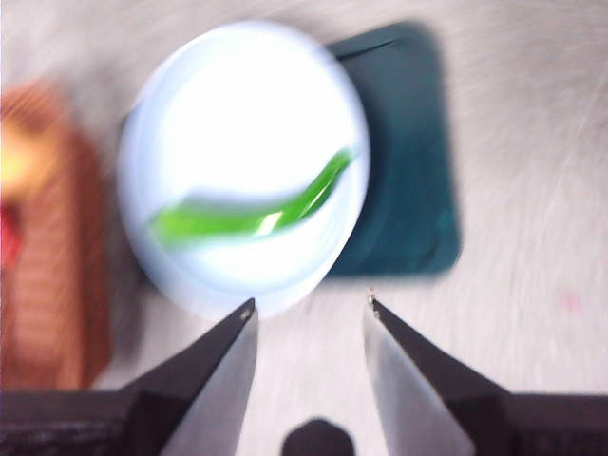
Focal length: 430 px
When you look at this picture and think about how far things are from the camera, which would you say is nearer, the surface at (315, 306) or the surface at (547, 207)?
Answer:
The surface at (547, 207)
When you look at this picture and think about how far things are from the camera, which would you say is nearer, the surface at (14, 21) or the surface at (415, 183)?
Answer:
The surface at (415, 183)
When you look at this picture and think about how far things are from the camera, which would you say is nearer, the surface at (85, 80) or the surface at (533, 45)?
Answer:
The surface at (533, 45)
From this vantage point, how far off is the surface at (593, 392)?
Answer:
~228 mm
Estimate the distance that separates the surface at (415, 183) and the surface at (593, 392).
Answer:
~148 mm
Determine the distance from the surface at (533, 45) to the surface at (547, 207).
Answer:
~88 mm
